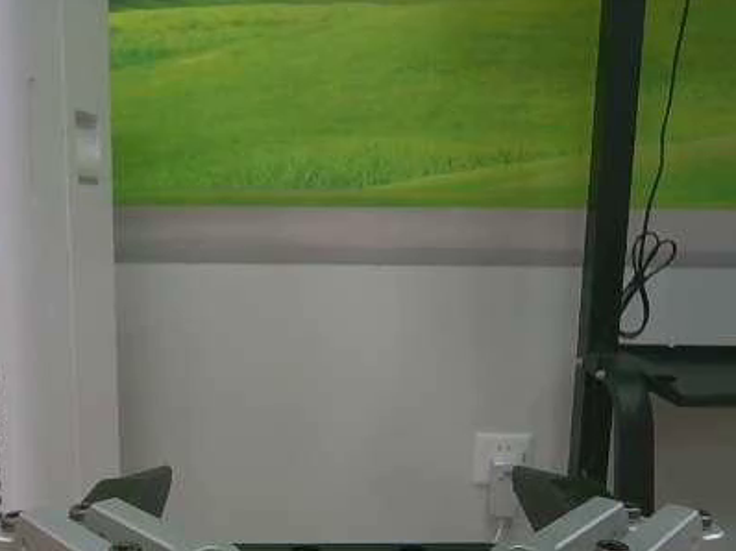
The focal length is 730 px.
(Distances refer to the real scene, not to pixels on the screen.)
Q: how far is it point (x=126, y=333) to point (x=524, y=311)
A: 59.7cm
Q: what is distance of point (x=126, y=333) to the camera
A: 108.3cm
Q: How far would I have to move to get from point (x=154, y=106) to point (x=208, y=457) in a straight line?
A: 53.6cm
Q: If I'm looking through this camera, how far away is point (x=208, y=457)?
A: 110.7cm
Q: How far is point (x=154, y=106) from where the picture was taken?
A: 104.7cm
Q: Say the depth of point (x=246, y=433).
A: 110.6cm
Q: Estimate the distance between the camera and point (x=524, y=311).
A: 109.8cm
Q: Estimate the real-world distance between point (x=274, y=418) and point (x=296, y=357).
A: 10.2cm
